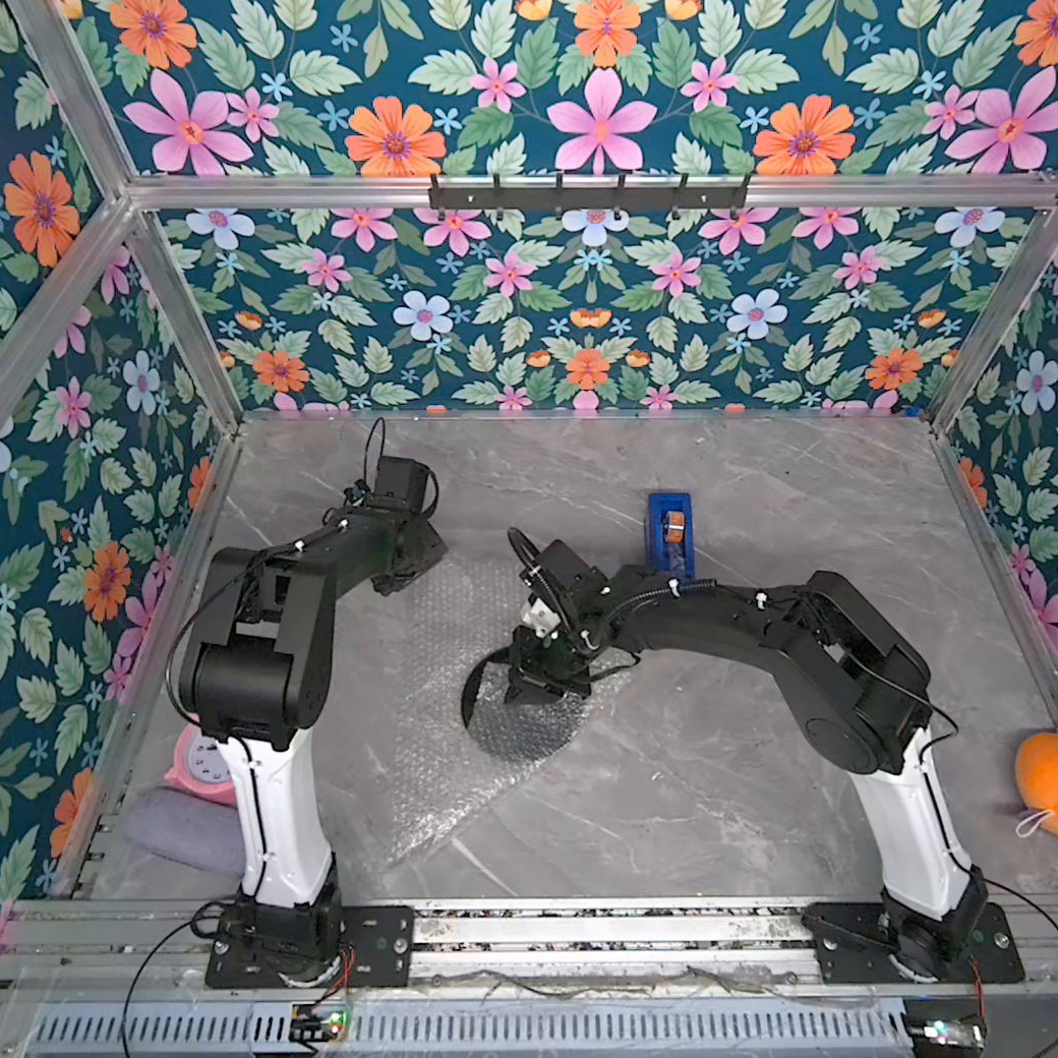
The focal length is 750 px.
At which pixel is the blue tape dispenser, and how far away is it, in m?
(670, 514), 1.016 m
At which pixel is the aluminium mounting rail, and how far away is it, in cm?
(572, 945), 76.2 cm
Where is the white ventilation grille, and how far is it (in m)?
(164, 1024), 0.714 m
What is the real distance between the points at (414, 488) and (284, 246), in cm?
42.7
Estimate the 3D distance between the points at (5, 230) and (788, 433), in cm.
107.3
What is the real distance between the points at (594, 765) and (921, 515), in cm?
61.9
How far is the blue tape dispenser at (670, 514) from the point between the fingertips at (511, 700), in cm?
32.5
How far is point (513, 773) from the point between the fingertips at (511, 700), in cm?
9.9
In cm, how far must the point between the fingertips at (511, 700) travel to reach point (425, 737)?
11.0
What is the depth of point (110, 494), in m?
0.96
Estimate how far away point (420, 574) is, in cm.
94.8
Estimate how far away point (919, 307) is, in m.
1.11
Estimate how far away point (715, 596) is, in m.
0.64
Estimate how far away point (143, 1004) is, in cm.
72.1
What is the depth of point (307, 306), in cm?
110.2
